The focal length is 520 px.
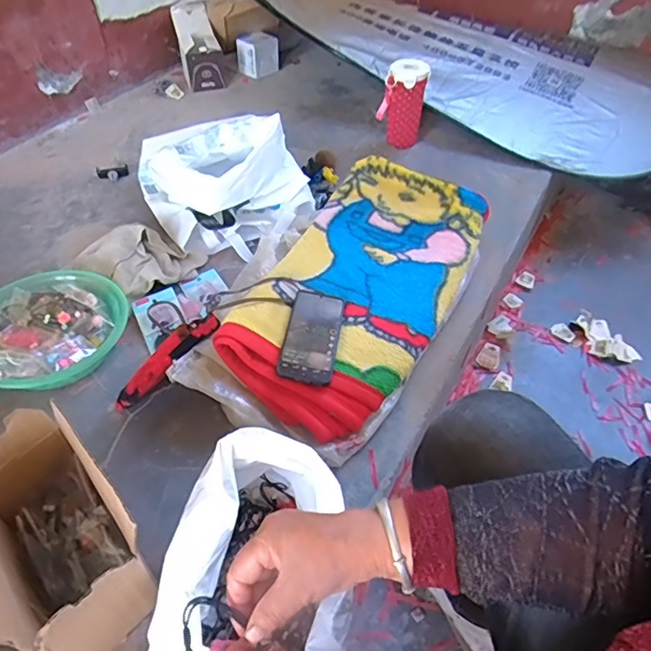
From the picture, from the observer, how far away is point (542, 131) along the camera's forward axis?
138.9 cm

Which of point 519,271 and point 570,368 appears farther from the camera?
point 519,271

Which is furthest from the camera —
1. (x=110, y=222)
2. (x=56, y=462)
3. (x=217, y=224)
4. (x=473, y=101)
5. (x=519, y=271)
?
(x=473, y=101)

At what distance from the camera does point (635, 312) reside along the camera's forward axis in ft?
4.062

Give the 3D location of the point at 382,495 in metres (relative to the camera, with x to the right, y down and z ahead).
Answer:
(0.077, 0.232, 0.709)

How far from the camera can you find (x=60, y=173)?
1.240 metres

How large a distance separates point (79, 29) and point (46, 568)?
1382 millimetres

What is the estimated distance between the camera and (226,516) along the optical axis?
21.28 inches

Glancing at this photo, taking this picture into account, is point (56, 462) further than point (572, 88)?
No

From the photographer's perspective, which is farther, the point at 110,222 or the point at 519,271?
the point at 519,271

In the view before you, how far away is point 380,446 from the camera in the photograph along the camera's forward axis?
756 millimetres

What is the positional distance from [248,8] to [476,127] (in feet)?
2.613

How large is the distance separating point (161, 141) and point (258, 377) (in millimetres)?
681

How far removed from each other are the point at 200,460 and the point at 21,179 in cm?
89.5

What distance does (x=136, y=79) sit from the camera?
1.584m

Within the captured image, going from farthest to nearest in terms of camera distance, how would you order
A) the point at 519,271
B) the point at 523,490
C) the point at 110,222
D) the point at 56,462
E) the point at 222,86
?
the point at 222,86
the point at 519,271
the point at 110,222
the point at 56,462
the point at 523,490

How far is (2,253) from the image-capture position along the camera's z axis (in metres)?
1.035

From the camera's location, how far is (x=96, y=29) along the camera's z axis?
56.12 inches

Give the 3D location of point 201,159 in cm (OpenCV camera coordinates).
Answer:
(-26.2, -35.0, 109.7)

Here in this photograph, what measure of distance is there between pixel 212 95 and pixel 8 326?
42.38 inches

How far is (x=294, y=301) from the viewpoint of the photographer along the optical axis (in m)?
0.819

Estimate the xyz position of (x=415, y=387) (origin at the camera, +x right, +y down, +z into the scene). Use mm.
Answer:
(141, 98, 819)

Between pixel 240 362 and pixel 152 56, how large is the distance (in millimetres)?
1325
